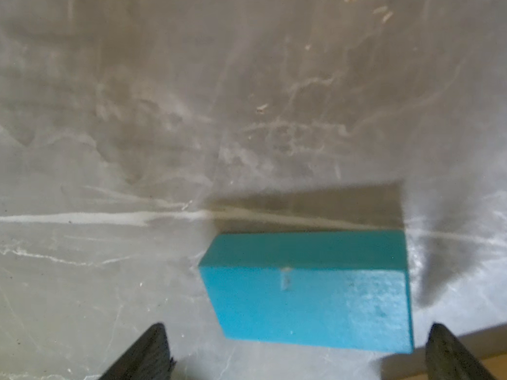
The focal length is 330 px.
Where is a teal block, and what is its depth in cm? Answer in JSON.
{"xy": [295, 288], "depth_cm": 9.3}
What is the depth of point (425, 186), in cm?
8.8
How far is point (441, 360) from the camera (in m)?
0.08
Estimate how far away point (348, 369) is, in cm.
12.4
